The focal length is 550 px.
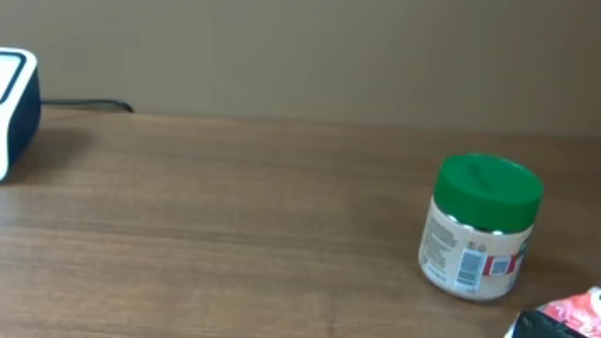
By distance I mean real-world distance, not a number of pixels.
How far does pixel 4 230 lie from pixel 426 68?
449mm

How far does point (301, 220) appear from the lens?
456mm

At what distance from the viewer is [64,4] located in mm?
547

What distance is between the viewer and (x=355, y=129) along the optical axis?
625 mm

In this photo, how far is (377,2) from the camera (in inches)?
22.53

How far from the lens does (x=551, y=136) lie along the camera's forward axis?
0.66 m

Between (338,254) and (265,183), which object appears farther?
(265,183)

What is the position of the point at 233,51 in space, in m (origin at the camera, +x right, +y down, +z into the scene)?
(-0.073, -0.128, 0.587)

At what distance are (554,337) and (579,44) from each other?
607 mm

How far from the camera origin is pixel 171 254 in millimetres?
401

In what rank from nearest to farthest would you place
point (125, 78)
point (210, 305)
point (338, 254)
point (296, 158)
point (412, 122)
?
1. point (210, 305)
2. point (338, 254)
3. point (296, 158)
4. point (125, 78)
5. point (412, 122)

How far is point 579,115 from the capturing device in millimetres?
654

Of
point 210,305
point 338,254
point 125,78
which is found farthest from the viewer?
point 125,78

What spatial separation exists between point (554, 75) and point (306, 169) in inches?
12.16

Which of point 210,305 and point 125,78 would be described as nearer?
point 210,305

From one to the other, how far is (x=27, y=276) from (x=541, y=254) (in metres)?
0.38

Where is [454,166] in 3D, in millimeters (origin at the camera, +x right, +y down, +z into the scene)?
(104, -2, 387)

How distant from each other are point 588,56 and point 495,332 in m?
0.39

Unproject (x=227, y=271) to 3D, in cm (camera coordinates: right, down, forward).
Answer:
(-5.3, 7.2, 39.1)

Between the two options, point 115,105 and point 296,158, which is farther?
point 115,105

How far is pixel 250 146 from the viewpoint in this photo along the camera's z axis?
1.847 ft

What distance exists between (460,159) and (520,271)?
0.10 meters

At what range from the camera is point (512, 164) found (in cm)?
39.4
